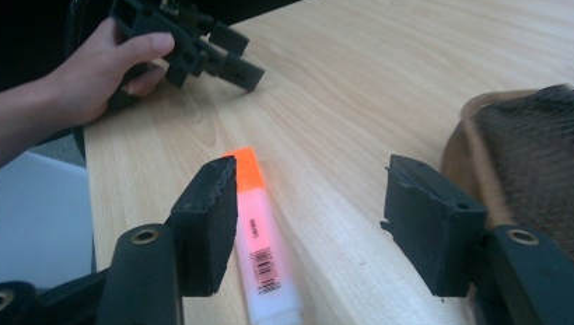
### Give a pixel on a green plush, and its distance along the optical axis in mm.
not visible

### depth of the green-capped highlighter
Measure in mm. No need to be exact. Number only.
not in view

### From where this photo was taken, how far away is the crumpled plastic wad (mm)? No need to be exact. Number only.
crumpled plastic wad not visible

### How far away from the viewer does the highlighter sit (mm)? No need to be exact. Number only.
168

